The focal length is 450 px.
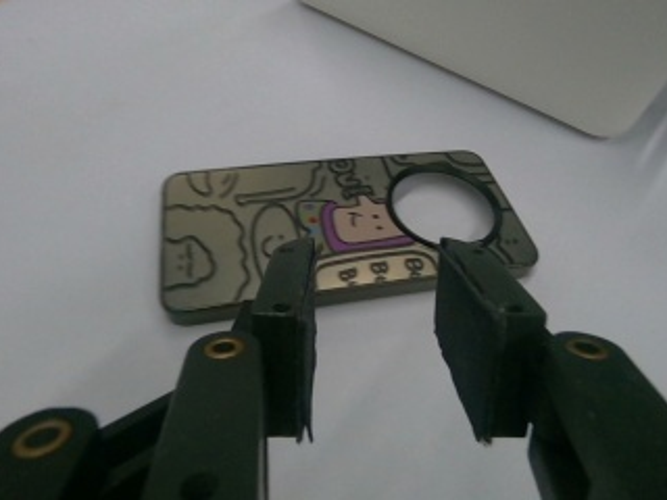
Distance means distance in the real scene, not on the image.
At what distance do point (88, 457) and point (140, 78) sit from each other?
27.5 cm

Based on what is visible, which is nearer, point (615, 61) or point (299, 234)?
point (299, 234)

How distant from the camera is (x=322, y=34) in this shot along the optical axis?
328mm

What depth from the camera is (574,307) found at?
0.198 meters

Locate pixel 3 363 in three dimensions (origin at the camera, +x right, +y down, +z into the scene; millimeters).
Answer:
(-120, 41, 162)

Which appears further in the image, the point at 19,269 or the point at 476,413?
the point at 19,269

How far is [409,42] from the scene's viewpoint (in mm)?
310

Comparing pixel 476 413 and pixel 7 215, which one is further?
pixel 7 215

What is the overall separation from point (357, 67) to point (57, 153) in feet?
0.620

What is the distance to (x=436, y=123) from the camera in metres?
0.271

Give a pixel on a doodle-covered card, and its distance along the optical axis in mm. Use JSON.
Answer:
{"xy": [326, 236], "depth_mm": 197}

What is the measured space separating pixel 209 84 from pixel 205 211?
118 millimetres

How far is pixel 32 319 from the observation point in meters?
0.173

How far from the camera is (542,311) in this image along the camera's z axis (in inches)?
2.95

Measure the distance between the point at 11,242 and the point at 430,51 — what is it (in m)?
0.267

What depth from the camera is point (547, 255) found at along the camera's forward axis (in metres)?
0.215

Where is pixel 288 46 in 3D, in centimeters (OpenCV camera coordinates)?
(-3.1, -14.1, 31.4)

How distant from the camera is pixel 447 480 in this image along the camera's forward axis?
0.150 m
